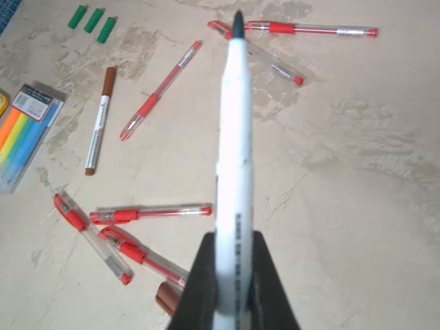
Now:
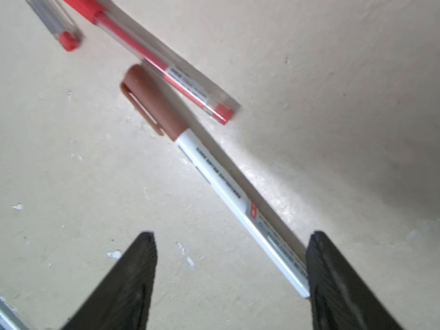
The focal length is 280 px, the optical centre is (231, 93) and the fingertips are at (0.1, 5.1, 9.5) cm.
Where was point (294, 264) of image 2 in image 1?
out of view
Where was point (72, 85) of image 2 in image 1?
[125, 309]
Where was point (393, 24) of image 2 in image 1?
[277, 225]
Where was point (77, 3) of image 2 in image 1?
[133, 254]
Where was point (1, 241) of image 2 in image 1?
out of view
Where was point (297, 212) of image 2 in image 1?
out of view
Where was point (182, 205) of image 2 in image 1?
out of view
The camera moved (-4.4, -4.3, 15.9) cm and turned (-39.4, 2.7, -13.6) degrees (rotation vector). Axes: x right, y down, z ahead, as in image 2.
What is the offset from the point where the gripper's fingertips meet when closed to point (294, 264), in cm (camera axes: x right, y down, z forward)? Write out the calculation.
In image 1: out of view, so can't triangulate
Estimated depth ≈ 14.4 cm
Right of the camera ≈ 3.2 cm
Down from the camera ≈ 8.2 cm
Offset = (right, down, depth) − fingertips = (3.2, 8.2, 14.4) − (0.1, 5.1, 9.5) = (3.1, 3.1, 4.9) cm
Between the fingers? no
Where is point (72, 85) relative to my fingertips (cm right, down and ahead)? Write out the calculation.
In image 1: (125, 309)
Lens distortion: small
With the camera's turn undone = (125, 309) rotated by (39.4, -2.7, 13.6) degrees = (112, 62)
Parallax in x = 112 − 72 = 40 px
Pixels from centre = 112 − 231 = -119 px
Depth = (focal length × move right − pixels from centre × move ahead) / parallax = (280 × (-4.4) − (-119) × 15.9) / 40 = (-1232 − (-1892.1)) / 40 = 660.1 / 40 = 16.5 cm
Right of the camera = (x − centre x) × depth / focal length = (72 − 231) × 16.5 / 280 = -9.4 cm
Down from the camera = (y − centre y) × depth / focal length = (85 − 93) × 16.5 / 280 = -0.5 cm
Offset = (right, down, depth) − fingertips = (-9.4, -0.5, 16.5) − (0.1, 5.1, 9.5) = (-9.5, -5.6, 7.0) cm
Between the fingers? no
